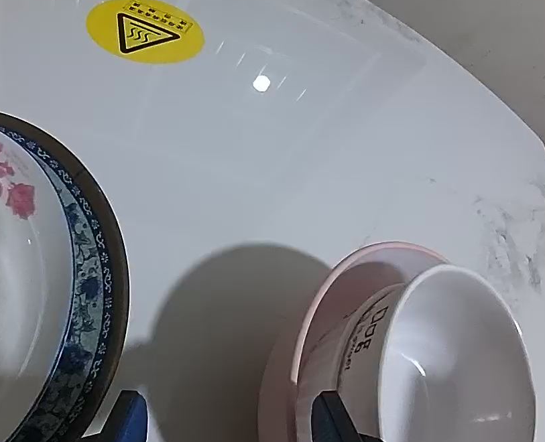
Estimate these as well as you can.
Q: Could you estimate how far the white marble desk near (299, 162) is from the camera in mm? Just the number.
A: 300
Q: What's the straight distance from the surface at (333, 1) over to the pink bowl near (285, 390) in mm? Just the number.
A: 518
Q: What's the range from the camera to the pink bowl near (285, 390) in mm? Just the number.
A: 129
